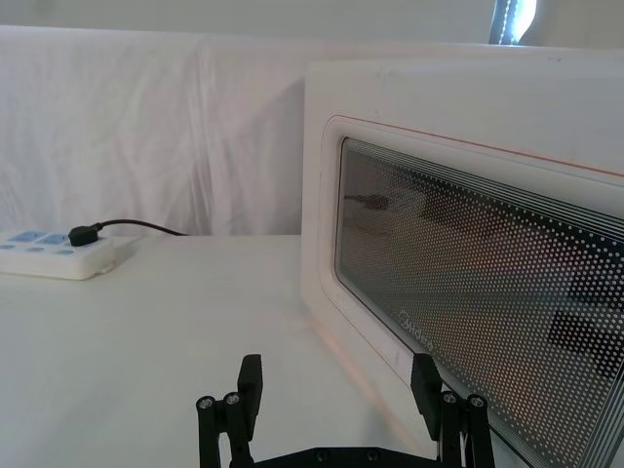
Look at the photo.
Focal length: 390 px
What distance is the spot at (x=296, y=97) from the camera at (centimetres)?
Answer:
Approximately 61.5 cm.
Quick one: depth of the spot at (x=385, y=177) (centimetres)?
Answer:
Approximately 26.3 cm.
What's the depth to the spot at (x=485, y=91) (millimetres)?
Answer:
Approximately 173 mm.
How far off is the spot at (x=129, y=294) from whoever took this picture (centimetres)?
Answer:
Approximately 44.8 cm.
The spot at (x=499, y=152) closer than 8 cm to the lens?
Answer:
Nope.
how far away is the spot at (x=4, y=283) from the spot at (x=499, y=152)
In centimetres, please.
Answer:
Approximately 55.2 cm.
